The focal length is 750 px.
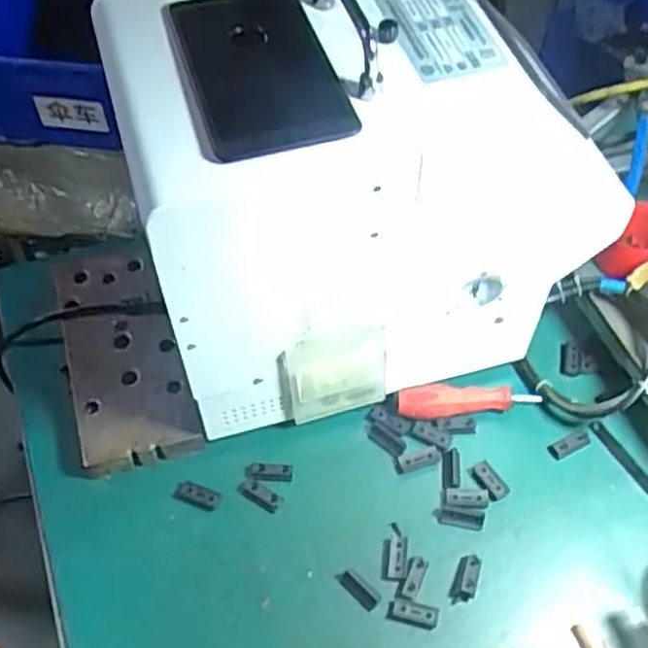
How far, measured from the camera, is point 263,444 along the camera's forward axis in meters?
0.665

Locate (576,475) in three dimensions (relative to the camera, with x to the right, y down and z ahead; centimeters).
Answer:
(22.1, 13.2, 64.5)

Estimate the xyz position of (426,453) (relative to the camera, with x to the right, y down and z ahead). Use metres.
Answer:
(0.091, 0.114, 0.656)

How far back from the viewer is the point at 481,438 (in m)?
0.667

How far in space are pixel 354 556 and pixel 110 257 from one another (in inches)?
15.39

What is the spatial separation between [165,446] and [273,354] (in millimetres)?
147

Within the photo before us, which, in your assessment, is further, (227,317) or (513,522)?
(513,522)

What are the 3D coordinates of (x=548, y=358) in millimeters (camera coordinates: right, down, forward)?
(214, 33, 717)

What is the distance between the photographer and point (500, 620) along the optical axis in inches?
22.04

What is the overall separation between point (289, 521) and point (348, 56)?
1.225ft

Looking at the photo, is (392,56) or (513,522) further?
(513,522)

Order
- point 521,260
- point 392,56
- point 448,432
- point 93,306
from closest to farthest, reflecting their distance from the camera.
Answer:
point 392,56 → point 521,260 → point 448,432 → point 93,306

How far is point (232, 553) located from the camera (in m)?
0.607

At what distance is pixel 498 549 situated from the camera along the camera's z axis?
598 mm

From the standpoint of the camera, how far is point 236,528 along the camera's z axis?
0.619 m

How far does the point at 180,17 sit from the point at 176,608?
17.82 inches

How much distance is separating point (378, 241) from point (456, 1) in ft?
0.607

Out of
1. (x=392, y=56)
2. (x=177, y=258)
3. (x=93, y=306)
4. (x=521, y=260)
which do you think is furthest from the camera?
(x=93, y=306)

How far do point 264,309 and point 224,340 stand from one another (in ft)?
0.130

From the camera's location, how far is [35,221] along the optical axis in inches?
48.39

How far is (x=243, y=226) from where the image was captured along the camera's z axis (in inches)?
18.32

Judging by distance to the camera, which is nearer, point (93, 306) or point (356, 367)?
point (356, 367)

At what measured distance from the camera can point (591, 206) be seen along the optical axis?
57.1 centimetres
